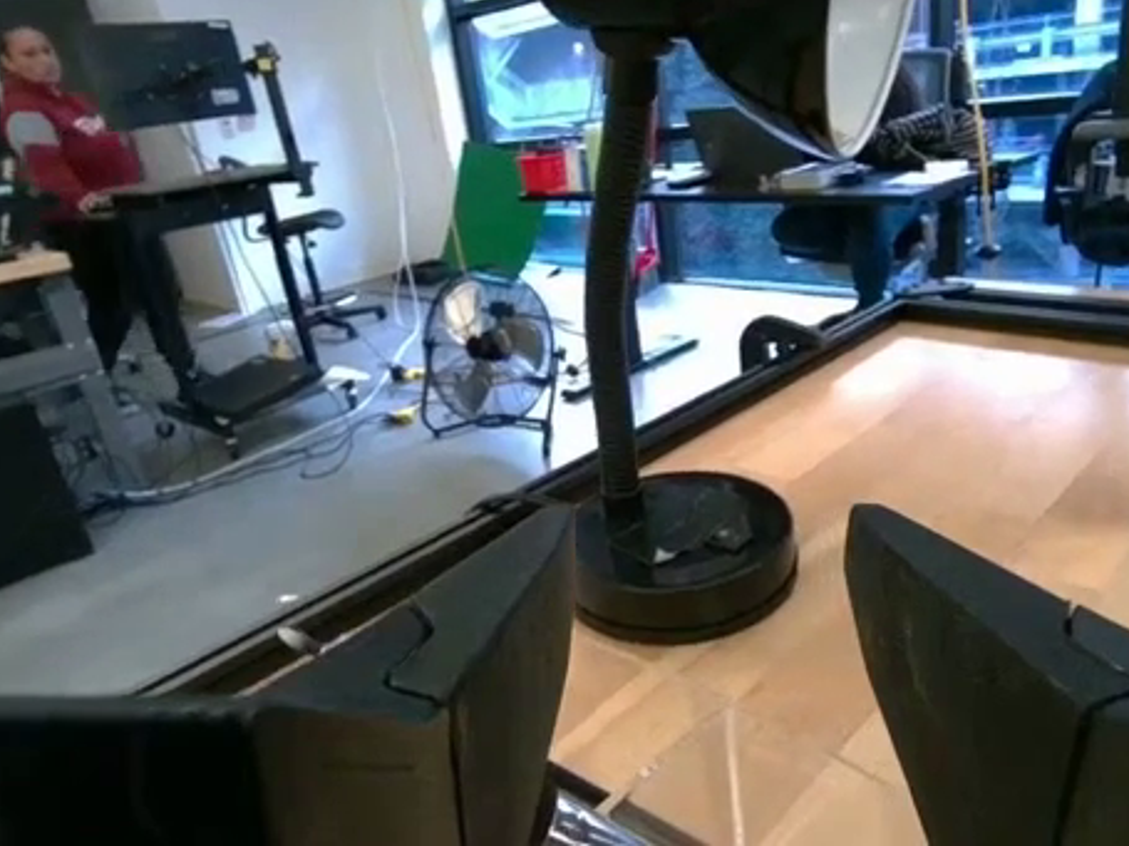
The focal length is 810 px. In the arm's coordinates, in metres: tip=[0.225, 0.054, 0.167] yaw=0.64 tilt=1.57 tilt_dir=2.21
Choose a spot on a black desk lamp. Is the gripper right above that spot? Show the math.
Black desk lamp: at (673, 537)
Going straight down, the gripper lands: below the image
Error right in the image ≈ -0.006 m
Error up in the image ≈ 0.265 m
Image right, in the arm's axes = (cos(yaw), sin(yaw)) = (cos(0.64), sin(0.64)) = (0.802, 0.597)
Image up, in the arm's axes = (-sin(yaw), cos(yaw)) = (-0.597, 0.802)
Move = error right × image right + error up × image up = -0.006 × (0.802, 0.597) + 0.265 × (-0.597, 0.802) = (-0.163, 0.209) m
New position = tip + move = (0.225, 0.054) + (-0.163, 0.209) = (0.062, 0.263) m
Length of the move = √((-0.163)² + 0.209²) = 0.265 m
Lined up (within 0.02 m)? 0.265 ≥ 0.02, so no
